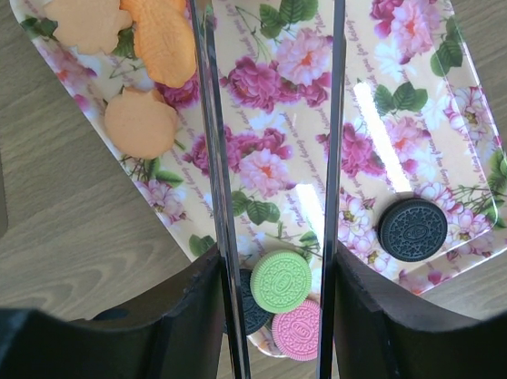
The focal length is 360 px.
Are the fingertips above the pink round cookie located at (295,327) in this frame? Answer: Yes.
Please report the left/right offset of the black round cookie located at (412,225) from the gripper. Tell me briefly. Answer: Roughly 9 cm to the right.
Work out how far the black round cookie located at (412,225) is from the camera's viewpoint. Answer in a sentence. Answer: That's 24 cm.
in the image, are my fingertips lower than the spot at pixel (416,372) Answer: No.
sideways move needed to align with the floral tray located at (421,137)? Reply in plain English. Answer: 9 cm to the right to line up with the floral tray located at (421,137).
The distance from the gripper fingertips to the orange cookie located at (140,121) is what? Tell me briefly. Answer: About 12 cm.
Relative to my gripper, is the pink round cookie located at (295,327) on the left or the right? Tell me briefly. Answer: right
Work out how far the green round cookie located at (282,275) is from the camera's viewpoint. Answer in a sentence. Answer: It's about 24 cm away.
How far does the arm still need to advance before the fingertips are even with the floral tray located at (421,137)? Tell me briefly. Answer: About 10 cm along the axis.
